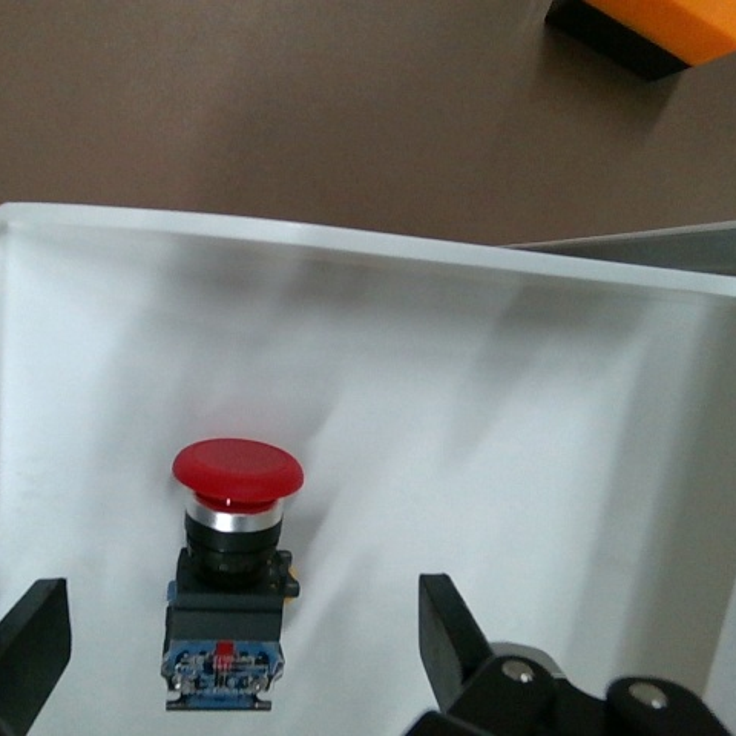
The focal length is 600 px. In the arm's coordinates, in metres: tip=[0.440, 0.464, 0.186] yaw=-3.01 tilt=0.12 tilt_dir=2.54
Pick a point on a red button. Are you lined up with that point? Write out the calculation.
Red button: pixel (233, 569)
Spot straight below the gripper: (240, 552)
Gap right in the image ≈ -0.002 m
Gap up in the image ≈ -0.005 m
Image right, in the arm's axes = (cos(yaw), sin(yaw)) = (cos(-3.01), sin(-3.01)) = (-0.991, -0.131)
Image up, in the arm's axes = (-sin(yaw), cos(yaw)) = (0.131, -0.991)
Move = gap right × image right + gap up × image up = -0.002 × (-0.991, -0.131) + (-0.005) × (0.131, -0.991) = (0.001, 0.005) m
Goal = tip + move = (0.440, 0.464) + (0.001, 0.005) = (0.441, 0.469) m
Length of the move = √(0.001² + 0.005²) = 0.005 m
Lined up (within 0.02 m)? 0.005 < 0.02, so yes
